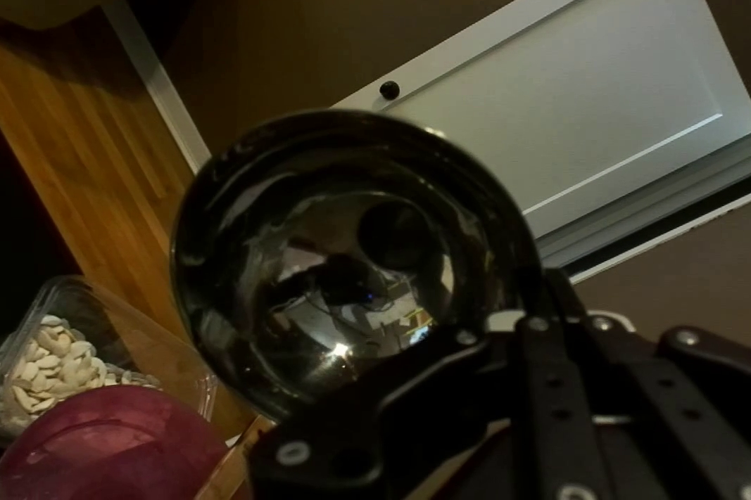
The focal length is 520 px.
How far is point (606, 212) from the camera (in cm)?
239.6
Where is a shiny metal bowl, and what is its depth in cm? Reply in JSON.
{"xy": [348, 261], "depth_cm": 20.3}
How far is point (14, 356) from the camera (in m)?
0.390
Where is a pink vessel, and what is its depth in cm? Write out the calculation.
Position in the image: (115, 444)
Edge pixels: (14, 442), (223, 442)
Apparent size = 223 - 14 = 209 px
True size ≈ 13.3 cm
Depth = focal length · true size / apparent size = 520 · 13.3 / 209 = 33.1 cm
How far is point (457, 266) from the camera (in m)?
0.198
